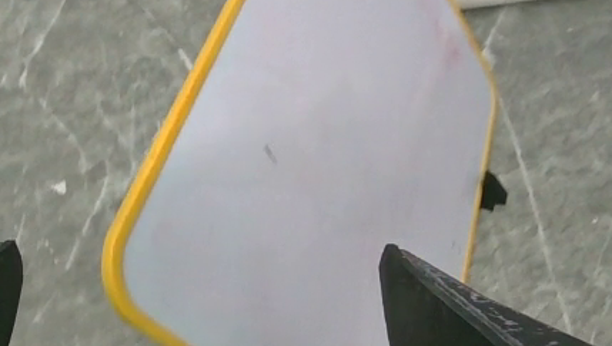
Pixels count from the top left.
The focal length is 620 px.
Is the gap between the camera and pixel 587,242 smaller than 27 inches? Yes.
Would you say pixel 564,298 or pixel 331,14 is farther from the camera? Pixel 564,298.
Which of pixel 237,238 or pixel 400,160 is the shorter distance from the camera? Pixel 237,238.
i need the depth for pixel 430,145
Report lengths in inches. A rough figure will do. Don't use digits. Seventeen inches.
What's the z-distance of pixel 4,114 from the camera? Report lengths in inches. A rough figure will do. Don't use digits. Nineteen inches.
Measure how far pixel 4,114 and pixel 564,298 are from each other. Report lengths in inches. A rough figure will do. Don't use digits. Eighteen inches.
